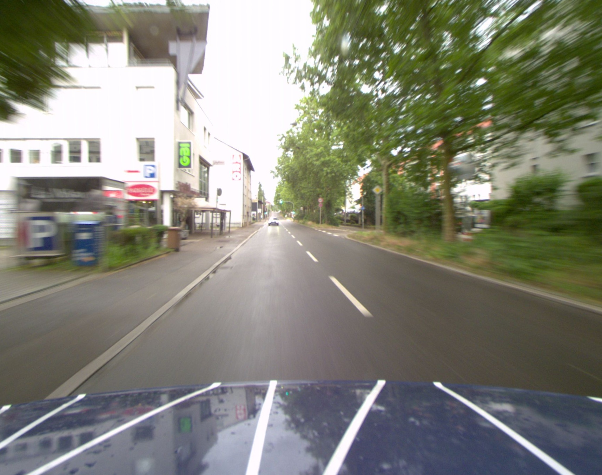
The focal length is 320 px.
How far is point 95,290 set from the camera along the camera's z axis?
22.2 ft

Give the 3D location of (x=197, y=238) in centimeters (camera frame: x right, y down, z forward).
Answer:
(-725, 5, 2162)

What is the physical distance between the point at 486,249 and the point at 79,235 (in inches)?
433

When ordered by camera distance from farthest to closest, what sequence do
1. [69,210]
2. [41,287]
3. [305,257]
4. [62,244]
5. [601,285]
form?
[305,257] > [62,244] > [69,210] > [41,287] > [601,285]

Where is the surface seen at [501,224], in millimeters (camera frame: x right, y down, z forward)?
(10867, -740, 18612)

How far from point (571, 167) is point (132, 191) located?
906 inches

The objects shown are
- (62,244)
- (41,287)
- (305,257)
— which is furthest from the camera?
(305,257)

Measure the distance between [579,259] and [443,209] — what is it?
7.01 m

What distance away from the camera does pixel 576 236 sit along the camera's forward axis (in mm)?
6982

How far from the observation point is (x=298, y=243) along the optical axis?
62.5ft

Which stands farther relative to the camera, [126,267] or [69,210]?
[126,267]

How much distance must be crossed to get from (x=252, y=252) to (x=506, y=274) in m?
10.2

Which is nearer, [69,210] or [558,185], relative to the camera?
[69,210]

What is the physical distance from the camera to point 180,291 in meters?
7.19

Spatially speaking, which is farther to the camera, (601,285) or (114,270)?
(114,270)

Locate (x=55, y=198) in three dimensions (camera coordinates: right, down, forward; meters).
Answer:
(-6.50, -1.02, 7.85)

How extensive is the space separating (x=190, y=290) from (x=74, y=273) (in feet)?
12.0

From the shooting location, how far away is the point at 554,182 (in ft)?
54.3

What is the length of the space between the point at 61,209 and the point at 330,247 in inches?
481

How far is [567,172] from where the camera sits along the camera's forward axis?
19214 millimetres

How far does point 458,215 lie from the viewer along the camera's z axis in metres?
14.3

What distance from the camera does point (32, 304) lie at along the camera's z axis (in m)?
5.61

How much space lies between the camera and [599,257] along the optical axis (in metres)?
6.73
